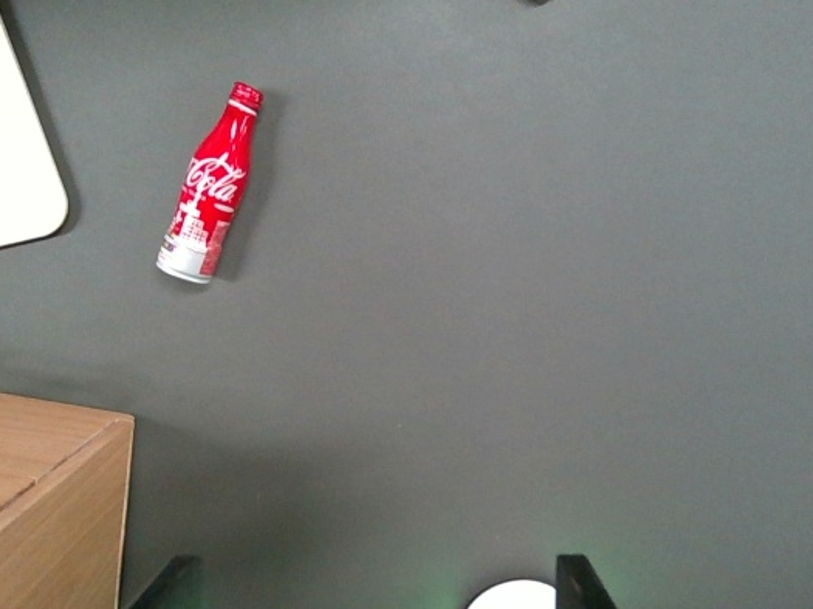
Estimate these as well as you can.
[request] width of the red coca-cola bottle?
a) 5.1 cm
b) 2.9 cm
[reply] a) 5.1 cm
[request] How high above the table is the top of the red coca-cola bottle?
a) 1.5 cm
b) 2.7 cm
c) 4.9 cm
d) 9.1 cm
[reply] c) 4.9 cm
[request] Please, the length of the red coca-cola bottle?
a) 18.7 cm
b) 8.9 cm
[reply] a) 18.7 cm
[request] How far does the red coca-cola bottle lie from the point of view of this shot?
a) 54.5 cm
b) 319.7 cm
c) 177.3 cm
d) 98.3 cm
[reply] a) 54.5 cm
